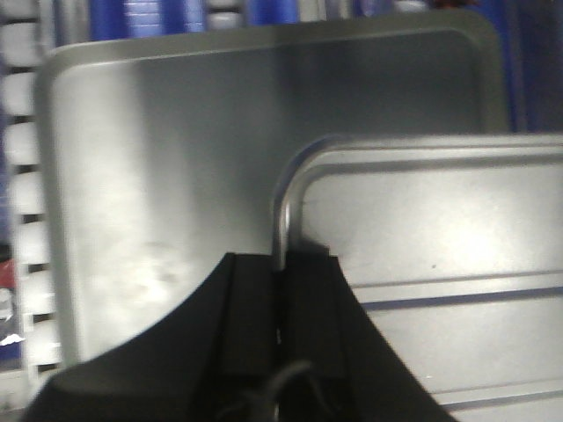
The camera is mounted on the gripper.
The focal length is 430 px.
[request] hey which is further back, point x=270, y=120 or point x=237, y=300
[reply] Point x=270, y=120.
[request] depth from camera for point x=444, y=61
[reply] 0.307 m.
[request] is point x=423, y=64 further away than 0.2 m from cam
[reply] Yep.
[request] how far is point x=237, y=300 from point x=444, y=61 in real life
[reply] 0.274 m.
[request] How far is point x=112, y=167 from where the picture was taken?
[reply] 0.299 m.
[request] Estimate the distance between the camera and point x=194, y=67.
[reply] 0.305 m.
